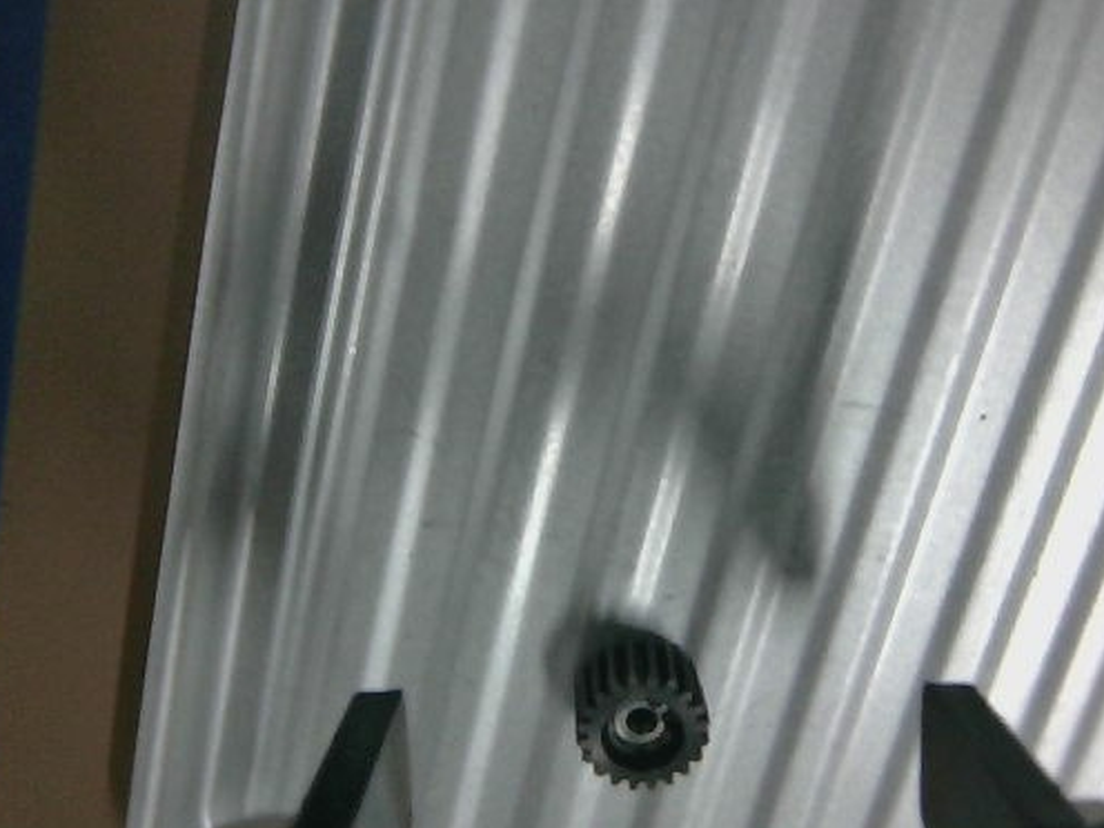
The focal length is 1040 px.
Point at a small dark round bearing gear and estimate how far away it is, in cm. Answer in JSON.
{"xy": [639, 708], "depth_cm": 17.0}
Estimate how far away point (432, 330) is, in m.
0.160
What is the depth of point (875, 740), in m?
0.179
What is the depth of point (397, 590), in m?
0.171
